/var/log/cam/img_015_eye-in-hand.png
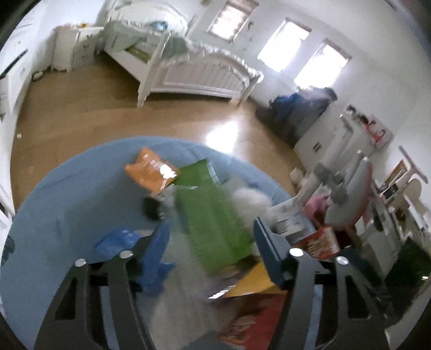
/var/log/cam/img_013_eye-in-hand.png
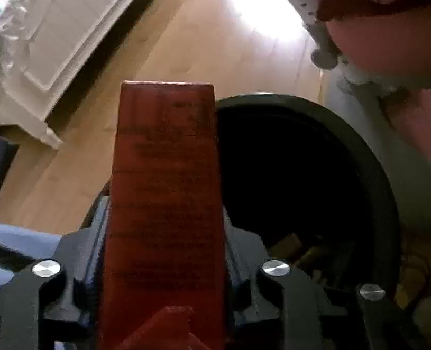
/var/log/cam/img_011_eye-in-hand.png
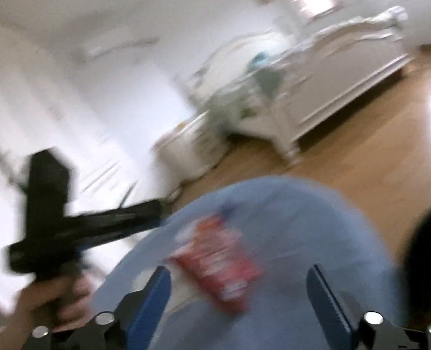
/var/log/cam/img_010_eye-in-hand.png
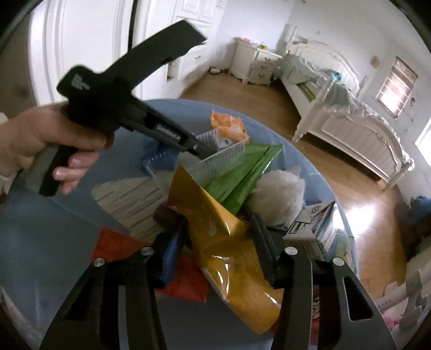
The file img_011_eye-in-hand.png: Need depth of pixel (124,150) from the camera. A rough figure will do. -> 95 inches.
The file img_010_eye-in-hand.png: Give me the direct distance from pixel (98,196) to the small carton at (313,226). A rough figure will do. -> 9 inches.
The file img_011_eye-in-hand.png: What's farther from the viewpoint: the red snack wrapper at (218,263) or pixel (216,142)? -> Pixel (216,142).
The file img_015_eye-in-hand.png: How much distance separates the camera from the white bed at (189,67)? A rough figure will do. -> 50 inches.
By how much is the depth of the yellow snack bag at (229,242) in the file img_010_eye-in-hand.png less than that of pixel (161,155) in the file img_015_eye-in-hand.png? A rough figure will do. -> 5 inches.
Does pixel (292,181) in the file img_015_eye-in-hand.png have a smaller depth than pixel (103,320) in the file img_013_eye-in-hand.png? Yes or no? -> No.
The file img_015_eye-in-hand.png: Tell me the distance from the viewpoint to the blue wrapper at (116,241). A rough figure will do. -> 5 inches.
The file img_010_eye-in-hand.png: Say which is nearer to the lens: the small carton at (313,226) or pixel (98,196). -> The small carton at (313,226).
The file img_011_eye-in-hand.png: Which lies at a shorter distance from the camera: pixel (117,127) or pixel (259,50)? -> Pixel (117,127).
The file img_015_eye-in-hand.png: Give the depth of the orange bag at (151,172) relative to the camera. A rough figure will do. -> 7 inches.
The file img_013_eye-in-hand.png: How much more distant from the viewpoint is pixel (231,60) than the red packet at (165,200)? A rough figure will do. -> 41 inches.
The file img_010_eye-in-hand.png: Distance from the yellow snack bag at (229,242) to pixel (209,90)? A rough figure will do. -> 74 inches.
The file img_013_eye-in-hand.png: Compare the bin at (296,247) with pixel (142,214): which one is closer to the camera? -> Pixel (142,214).
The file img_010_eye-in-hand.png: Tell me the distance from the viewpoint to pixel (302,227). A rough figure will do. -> 5 inches.
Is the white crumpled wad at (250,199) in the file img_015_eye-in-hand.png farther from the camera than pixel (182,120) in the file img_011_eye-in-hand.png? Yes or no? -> No.
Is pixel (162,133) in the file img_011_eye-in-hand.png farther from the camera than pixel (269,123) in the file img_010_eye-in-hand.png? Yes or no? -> Yes.
